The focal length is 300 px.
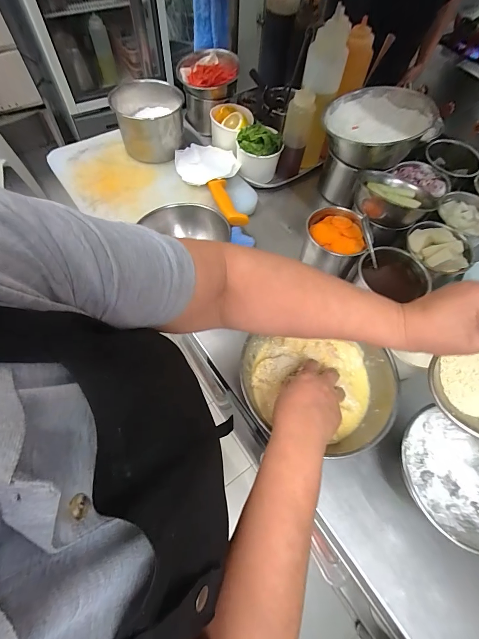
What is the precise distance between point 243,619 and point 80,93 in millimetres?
1992

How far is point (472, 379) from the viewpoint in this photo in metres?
0.361

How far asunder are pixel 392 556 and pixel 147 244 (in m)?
0.484

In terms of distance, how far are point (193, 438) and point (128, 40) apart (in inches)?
77.95

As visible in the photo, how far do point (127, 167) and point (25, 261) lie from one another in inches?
23.88

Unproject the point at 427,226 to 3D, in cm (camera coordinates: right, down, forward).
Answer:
(35.5, -17.7, 56.5)

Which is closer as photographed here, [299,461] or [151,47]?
[299,461]

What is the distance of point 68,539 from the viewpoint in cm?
15.1

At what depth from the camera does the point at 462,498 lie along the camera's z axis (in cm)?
42.2

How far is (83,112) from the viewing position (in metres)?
1.343

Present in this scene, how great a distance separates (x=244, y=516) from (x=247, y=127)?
71.8 cm

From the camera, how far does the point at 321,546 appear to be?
0.738 m

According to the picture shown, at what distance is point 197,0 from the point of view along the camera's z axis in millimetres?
729

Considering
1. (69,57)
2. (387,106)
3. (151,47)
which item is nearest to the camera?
(387,106)

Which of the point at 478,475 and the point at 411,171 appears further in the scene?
the point at 411,171

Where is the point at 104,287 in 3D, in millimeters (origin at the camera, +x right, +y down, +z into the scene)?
(-88, -21, 195)

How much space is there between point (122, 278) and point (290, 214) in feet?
1.774

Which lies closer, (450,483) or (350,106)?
(450,483)

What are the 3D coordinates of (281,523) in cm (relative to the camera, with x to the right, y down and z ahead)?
(4.0, 19.2, 28.0)

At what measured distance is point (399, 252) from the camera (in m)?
0.531

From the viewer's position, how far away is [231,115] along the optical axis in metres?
0.687

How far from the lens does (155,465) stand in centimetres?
21.1

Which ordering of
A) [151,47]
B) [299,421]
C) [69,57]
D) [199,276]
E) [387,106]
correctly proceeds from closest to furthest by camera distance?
[199,276] → [299,421] → [387,106] → [151,47] → [69,57]
